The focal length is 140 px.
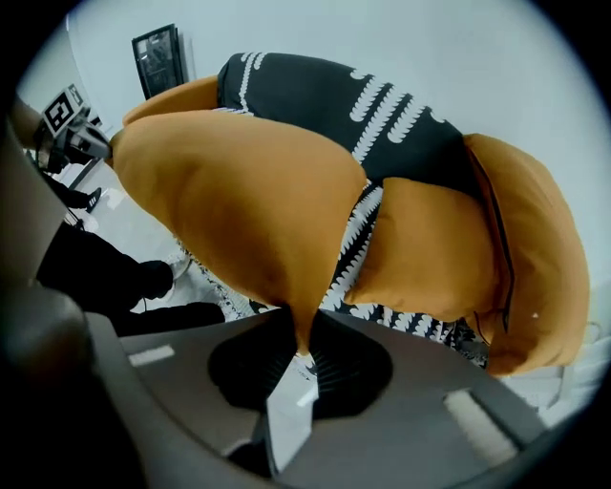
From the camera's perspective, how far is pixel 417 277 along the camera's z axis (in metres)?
0.190

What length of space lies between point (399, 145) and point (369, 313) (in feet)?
1.478

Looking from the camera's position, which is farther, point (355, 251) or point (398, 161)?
point (398, 161)

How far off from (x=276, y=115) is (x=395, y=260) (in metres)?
0.688

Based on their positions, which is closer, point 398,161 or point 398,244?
point 398,244

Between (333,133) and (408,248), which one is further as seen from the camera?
(333,133)

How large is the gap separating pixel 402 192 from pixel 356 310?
29.1 cm

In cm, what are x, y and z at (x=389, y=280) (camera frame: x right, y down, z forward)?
(13.4, 6.4, 20.8)

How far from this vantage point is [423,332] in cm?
25.0

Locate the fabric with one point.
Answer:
[240, 201]

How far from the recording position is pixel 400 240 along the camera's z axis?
0.237m

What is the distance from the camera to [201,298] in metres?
0.539

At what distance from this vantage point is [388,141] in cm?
34.3

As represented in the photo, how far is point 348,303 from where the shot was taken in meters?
0.249

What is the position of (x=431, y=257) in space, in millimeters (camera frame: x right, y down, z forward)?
(209, 29, 197)

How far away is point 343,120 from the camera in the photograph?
1.248ft

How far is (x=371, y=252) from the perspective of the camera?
26.0cm

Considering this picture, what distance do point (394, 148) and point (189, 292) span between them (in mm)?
959
